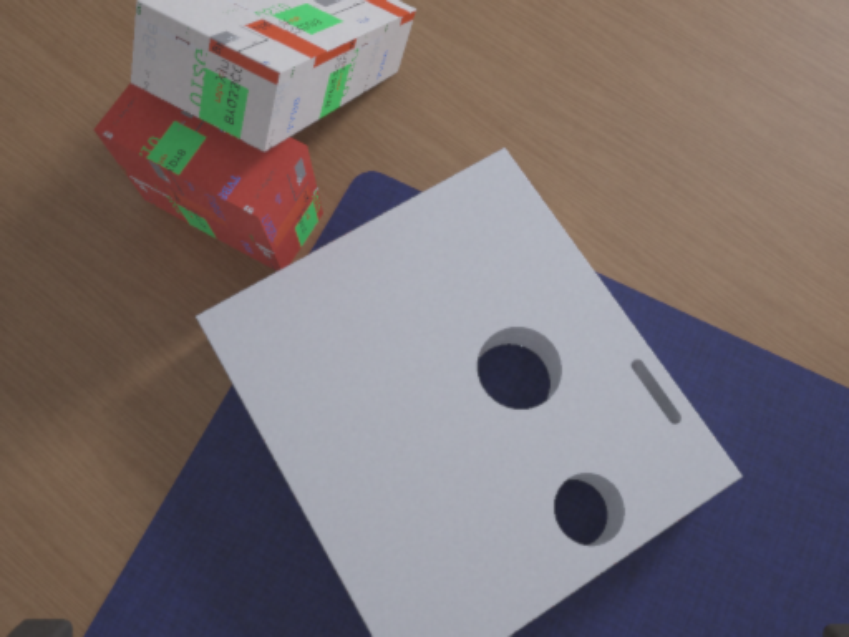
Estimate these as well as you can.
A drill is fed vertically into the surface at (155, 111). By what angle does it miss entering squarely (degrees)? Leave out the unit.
0

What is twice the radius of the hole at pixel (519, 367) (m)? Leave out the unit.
0.043

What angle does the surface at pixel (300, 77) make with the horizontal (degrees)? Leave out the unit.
90

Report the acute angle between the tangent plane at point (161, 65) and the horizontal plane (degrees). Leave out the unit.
54

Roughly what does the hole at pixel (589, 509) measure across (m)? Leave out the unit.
0.034

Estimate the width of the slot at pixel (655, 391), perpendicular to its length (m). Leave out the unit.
0.007

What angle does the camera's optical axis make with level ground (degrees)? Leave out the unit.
72

